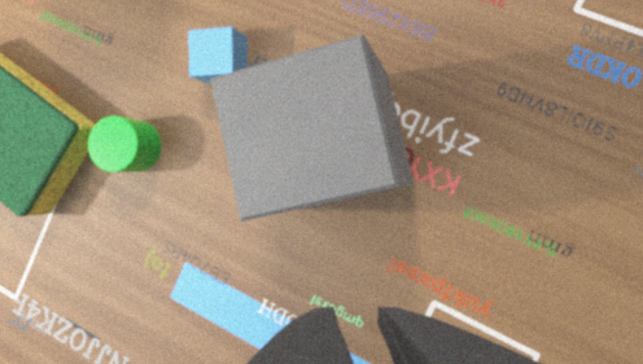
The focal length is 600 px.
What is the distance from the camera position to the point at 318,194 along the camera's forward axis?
22.7 centimetres

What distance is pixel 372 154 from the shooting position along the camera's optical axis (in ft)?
0.729

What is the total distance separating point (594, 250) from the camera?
0.961ft

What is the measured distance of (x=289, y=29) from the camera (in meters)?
0.323

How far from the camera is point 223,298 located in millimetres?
333

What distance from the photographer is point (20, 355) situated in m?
0.361

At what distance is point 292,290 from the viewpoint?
0.324 m

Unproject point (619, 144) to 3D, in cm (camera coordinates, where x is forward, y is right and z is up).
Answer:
(29.0, 14.1, 1.8)

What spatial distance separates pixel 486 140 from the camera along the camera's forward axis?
30.3 cm

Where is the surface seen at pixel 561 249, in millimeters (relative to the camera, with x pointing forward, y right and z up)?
(296, 116, -32)

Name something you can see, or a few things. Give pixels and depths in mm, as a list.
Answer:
- cube (217, 52): 306 mm
- block (310, 130): 227 mm
- sponge (4, 128): 331 mm
- cylinder (123, 145): 314 mm
